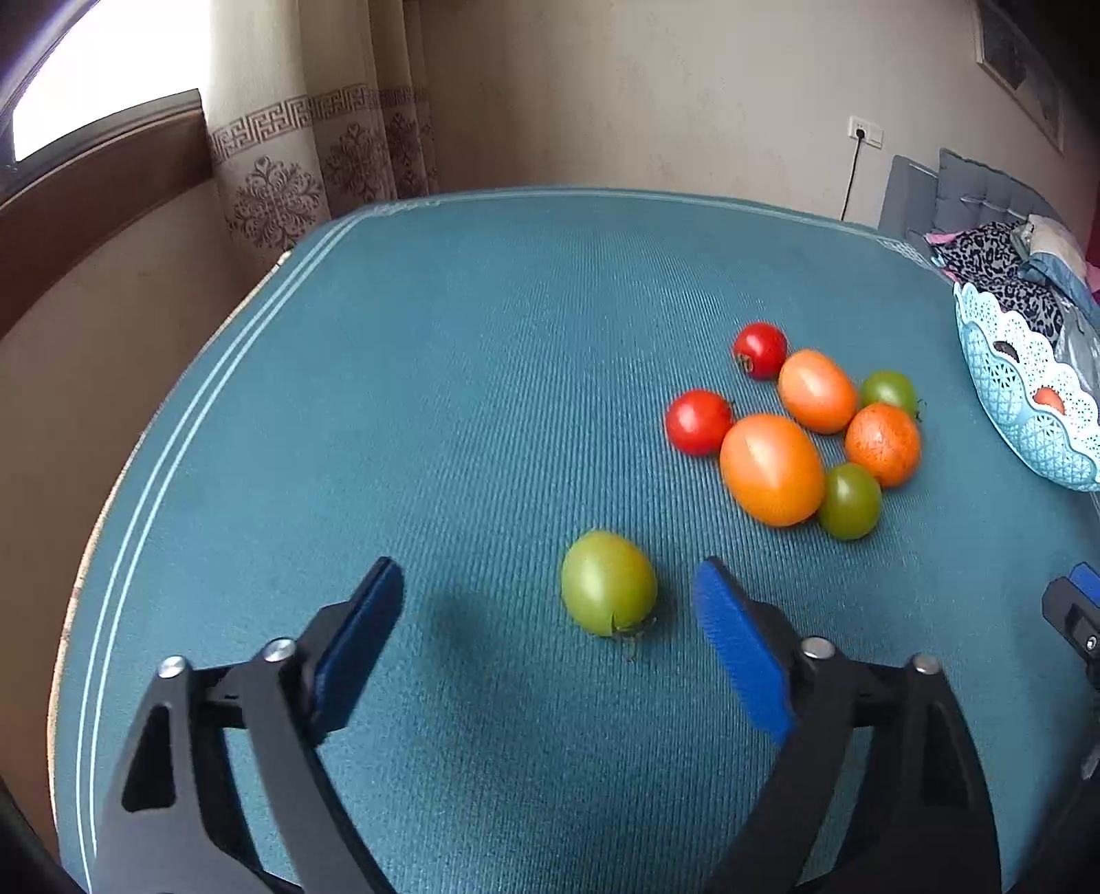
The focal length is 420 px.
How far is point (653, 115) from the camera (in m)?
0.999
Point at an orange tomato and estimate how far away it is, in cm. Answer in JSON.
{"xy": [773, 473], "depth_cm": 12.8}
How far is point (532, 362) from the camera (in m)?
0.201
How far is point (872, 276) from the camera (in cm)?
29.9
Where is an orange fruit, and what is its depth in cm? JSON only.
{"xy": [884, 436], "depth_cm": 13.6}
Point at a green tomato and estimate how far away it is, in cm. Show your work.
Pixel: (609, 582)
Opposite edges: (573, 617), (640, 550)
Size in the image = sqrt((640 - 573)^2 + (617 - 550)^2) = 95 px
Actual size ≈ 2.6 cm
Distance = focal length * actual size / size in the image = 420 * 2.6 / 95 = 11.5 cm
